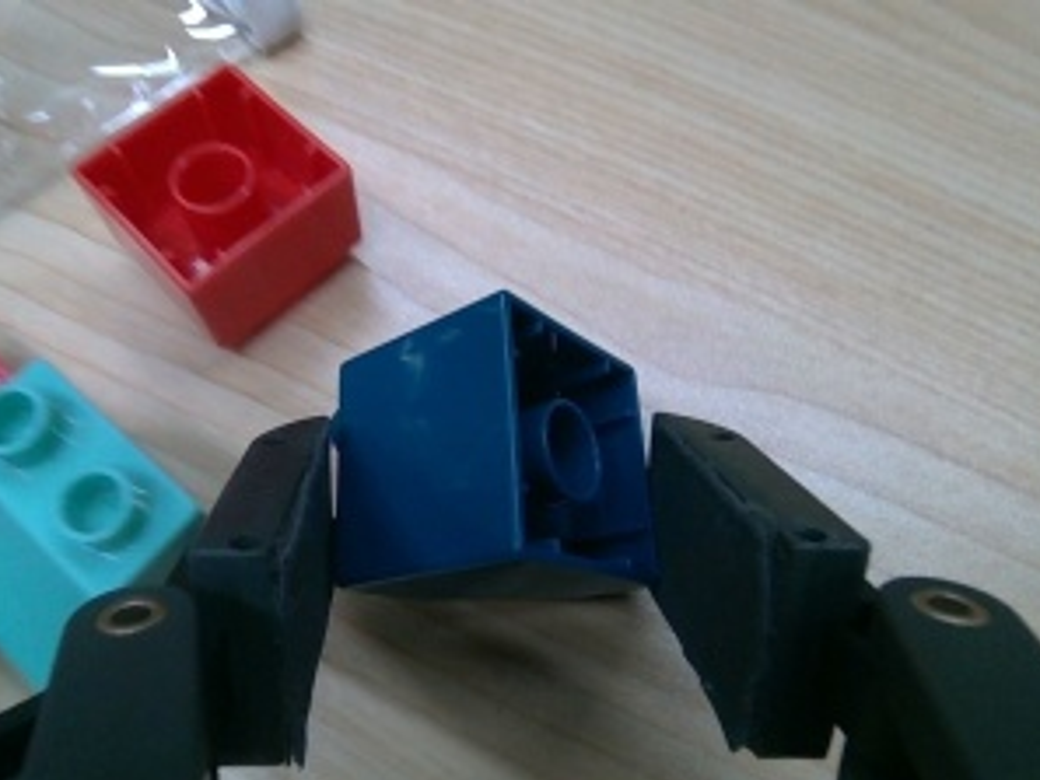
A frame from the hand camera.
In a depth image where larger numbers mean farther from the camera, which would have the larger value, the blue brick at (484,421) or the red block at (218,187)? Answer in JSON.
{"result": "the red block"}
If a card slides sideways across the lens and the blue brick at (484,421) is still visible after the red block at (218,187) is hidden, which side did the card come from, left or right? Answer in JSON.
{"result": "left"}
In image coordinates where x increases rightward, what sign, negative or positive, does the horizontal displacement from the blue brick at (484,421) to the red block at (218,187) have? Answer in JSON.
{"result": "negative"}
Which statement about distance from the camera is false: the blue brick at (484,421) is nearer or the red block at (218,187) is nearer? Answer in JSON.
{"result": "the red block is nearer"}
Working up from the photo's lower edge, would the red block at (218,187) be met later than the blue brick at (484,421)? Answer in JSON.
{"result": "yes"}
